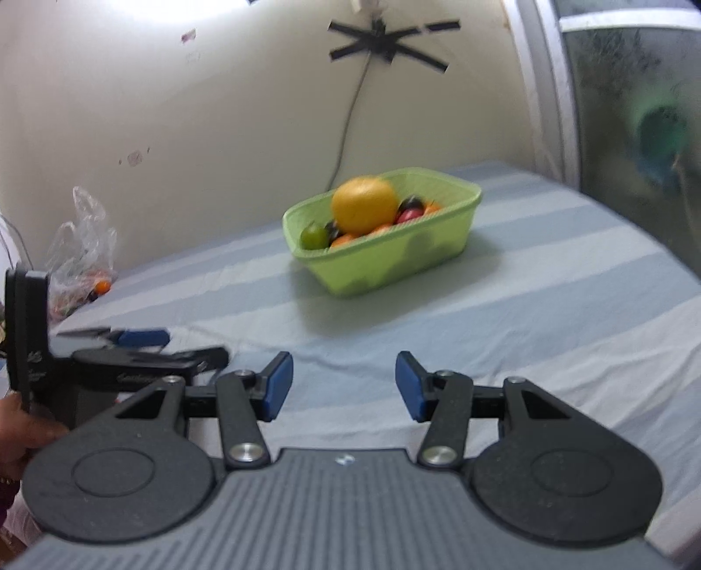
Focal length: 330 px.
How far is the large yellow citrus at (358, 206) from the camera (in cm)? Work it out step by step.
True span ≈ 6.1 cm
Endpoints: (333, 217), (394, 191)
Span in pixels = √((394 - 333)² + (217 - 191)²) = 66 px
Distance = focal length × true span / span in pixels = 330 × 6.1 / 66 = 30.5 cm
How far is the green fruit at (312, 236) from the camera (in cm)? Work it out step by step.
True span ≈ 2.6 cm
Endpoints: (300, 237), (328, 235)
Span in pixels = √((328 - 300)² + (237 - 235)²) = 28 px
Distance = focal length × true span / span in pixels = 330 × 2.6 / 28 = 30.6 cm
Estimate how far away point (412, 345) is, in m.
0.210
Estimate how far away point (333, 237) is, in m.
0.317
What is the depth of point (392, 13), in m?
0.402
